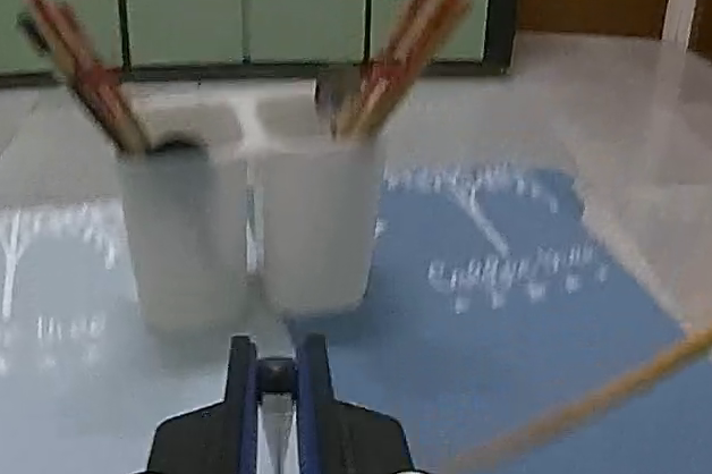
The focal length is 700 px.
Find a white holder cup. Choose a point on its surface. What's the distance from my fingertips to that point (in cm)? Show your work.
Where the fingertips would meet: at (272, 357), depth ≈ 13.1 cm
White holder cup: at (183, 200), depth ≈ 35.7 cm
Ahead = object depth - fingertip depth = 35.7 - 13.1 = 22.6 cm
Right of the fingertips ≈ -4.6 cm
Down from the fingertips ≈ -2.2 cm
Straight-line distance = √(ahead² + right² + down²) = √(22.6² + (-4.6)² + (-2.2)²) = 23.2 cm
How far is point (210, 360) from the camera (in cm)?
38.8
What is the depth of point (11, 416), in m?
0.343
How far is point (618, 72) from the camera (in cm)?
222.9
